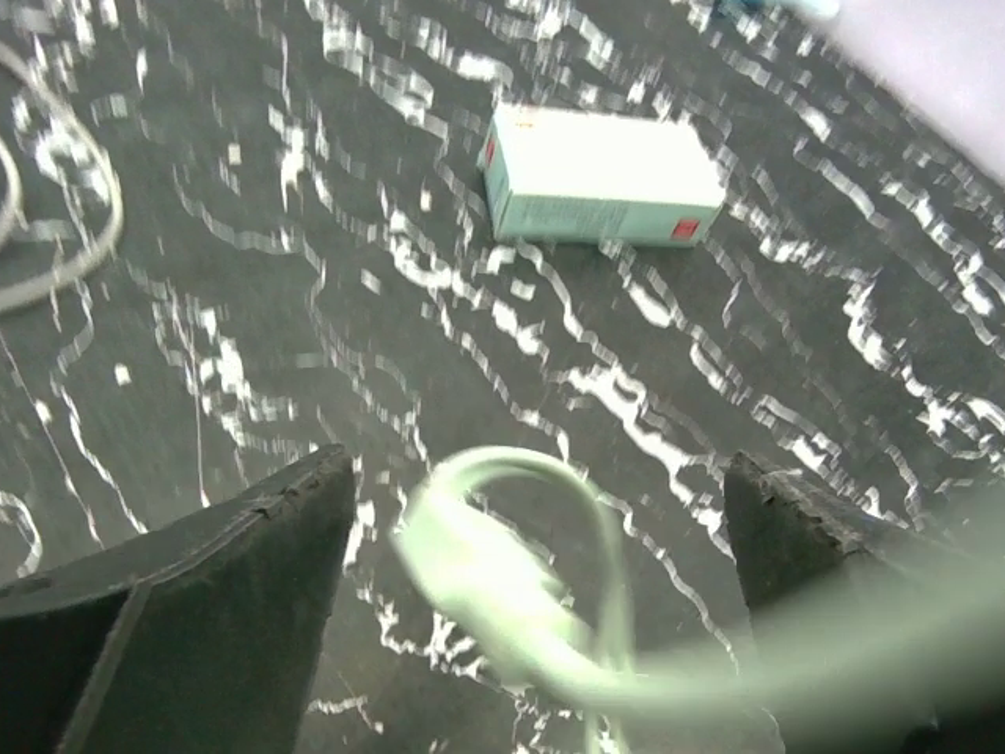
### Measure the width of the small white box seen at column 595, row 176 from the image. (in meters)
about 0.065 m

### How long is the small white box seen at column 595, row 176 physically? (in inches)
about 4.8 in

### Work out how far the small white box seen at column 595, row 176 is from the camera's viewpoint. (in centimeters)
about 32.8 cm

